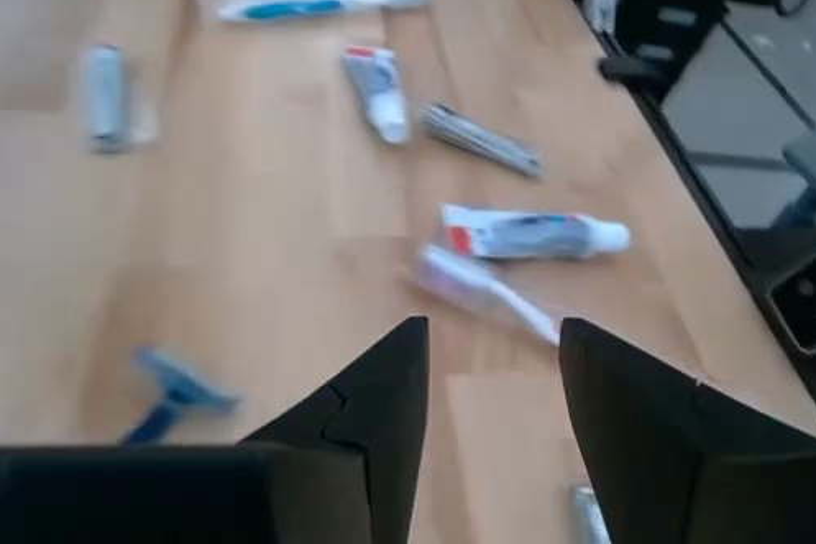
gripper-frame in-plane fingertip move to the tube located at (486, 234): 0.9cm right; 3.1cm down
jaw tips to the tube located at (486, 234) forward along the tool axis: 17.0cm
